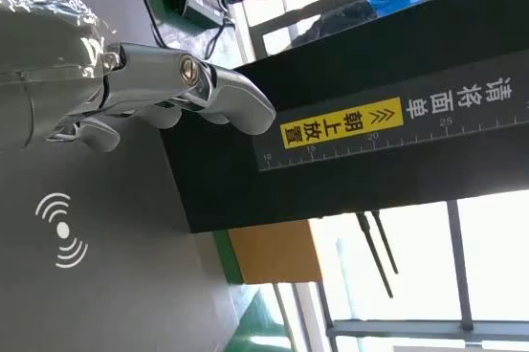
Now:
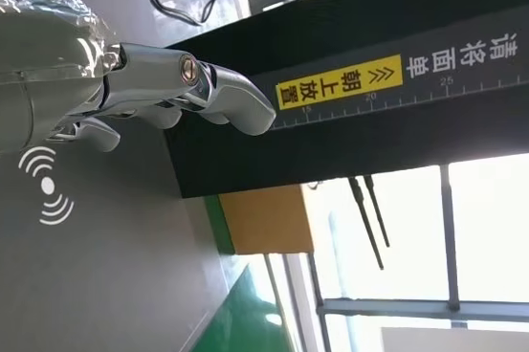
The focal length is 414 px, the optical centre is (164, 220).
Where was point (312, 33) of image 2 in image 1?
[314, 77]
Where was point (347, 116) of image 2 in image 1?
[351, 154]
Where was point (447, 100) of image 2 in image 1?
[447, 140]
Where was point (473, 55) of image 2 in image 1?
[470, 98]
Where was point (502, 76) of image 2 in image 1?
[500, 116]
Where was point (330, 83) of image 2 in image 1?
[333, 124]
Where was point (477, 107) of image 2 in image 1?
[477, 146]
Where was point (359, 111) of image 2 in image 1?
[361, 150]
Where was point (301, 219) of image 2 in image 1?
[309, 251]
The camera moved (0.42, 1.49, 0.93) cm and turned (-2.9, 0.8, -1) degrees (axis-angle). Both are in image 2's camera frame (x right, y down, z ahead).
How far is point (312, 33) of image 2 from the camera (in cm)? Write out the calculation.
Same point in image 1: (314, 77)
Lens distortion: small
With the camera's turn undone = (314, 77) rotated by (2.9, -0.8, 1) degrees = (313, 57)
Parallax in y = 57 − 33 = 24 px
Pixels from centre = 57 − 220 = -163 px
Depth = (focal length × move down − pixels from centre × move ahead) ÷ parallax = (414 × 1.49 − (-163) × 0.93) ÷ 24 = (616.86 − (-151.59)) ÷ 24 = 768.45 ÷ 24 = 32.0 cm
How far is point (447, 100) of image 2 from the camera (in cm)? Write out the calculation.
Same point in image 1: (447, 140)
Lens distortion: small
With the camera's turn undone = (447, 140) rotated by (2.9, -0.8, 1) degrees = (443, 124)
Parallax in y = 124 − 100 = 24 px
Pixels from centre = 124 − 220 = -96 px
Depth = (focal length × move down − pixels from centre × move ahead) ÷ parallax = (414 × 1.49 − (-96) × 0.93) ÷ 24 = (616.86 − (-89.28)) ÷ 24 = 706.14 ÷ 24 = 29.4 cm
